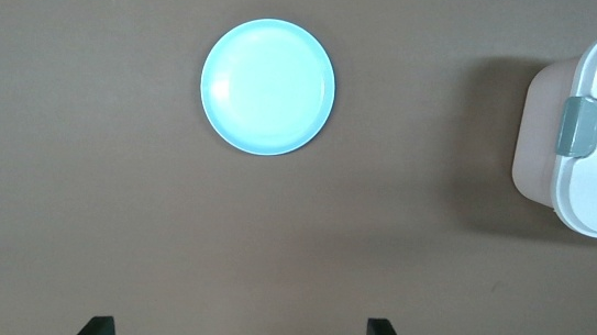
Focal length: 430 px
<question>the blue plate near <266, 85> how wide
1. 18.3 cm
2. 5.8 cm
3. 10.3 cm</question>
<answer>1</answer>
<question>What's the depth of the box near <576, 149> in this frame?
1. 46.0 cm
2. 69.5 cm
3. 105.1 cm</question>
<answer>1</answer>
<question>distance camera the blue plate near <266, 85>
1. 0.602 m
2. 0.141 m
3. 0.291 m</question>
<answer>1</answer>
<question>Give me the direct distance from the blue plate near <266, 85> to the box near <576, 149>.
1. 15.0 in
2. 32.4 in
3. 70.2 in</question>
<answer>1</answer>
